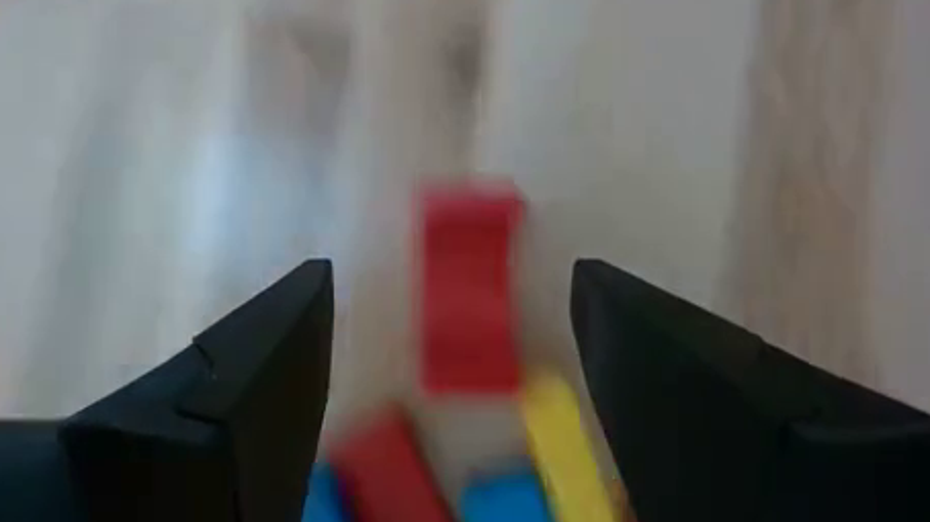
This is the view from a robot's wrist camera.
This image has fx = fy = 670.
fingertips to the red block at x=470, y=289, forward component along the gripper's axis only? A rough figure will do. Roughly 8cm.
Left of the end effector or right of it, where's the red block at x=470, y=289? Right for the red block at x=470, y=289.
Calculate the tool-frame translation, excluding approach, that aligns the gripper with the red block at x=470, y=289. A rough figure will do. The gripper should go 1cm to the right and 4cm down.
